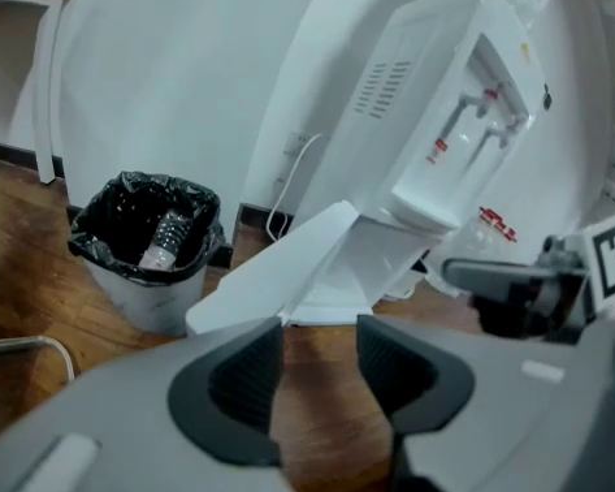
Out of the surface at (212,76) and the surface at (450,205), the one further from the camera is the surface at (450,205).
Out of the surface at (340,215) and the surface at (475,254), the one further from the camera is the surface at (475,254).
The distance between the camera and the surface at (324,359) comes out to 494 millimetres.
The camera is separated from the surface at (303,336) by 518 millimetres.
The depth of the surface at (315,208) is 473 millimetres.
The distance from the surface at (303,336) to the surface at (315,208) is 343 millimetres.
